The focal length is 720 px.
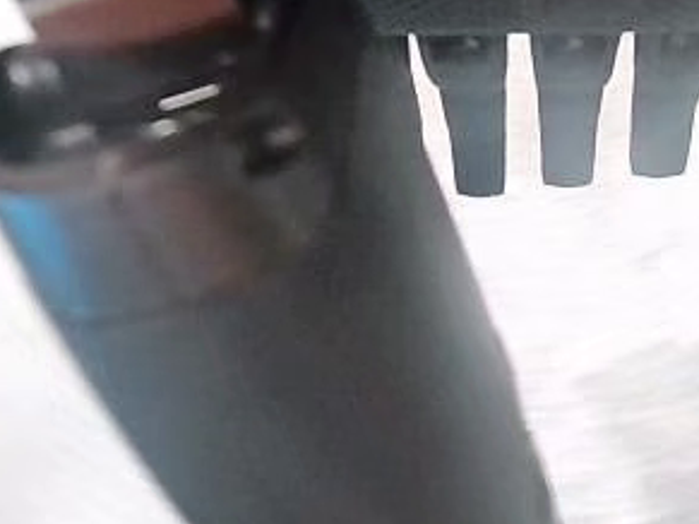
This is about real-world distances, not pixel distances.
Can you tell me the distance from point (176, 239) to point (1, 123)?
0.053 feet

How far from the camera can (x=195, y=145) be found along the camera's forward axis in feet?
0.174

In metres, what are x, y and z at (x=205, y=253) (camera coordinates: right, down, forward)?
(-0.010, -0.001, 0.057)

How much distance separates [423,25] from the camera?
0.071 metres

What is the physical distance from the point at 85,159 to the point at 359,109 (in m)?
0.020

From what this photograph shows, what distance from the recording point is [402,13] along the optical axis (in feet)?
0.219

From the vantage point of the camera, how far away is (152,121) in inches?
2.13

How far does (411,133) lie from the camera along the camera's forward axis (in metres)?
0.064

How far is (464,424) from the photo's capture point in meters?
0.070

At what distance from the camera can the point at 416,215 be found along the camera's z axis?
0.063m

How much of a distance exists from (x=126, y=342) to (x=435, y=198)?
2.8 centimetres

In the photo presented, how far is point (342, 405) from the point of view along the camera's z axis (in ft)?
0.217

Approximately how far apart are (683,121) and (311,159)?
94 mm

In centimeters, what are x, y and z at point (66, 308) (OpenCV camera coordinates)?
(-2.1, 0.3, 6.2)

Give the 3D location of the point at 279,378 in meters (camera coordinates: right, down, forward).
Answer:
(-0.006, 0.010, 0.064)

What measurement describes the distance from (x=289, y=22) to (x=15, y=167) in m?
0.023

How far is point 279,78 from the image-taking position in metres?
0.052

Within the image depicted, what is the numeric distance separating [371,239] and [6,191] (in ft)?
0.086
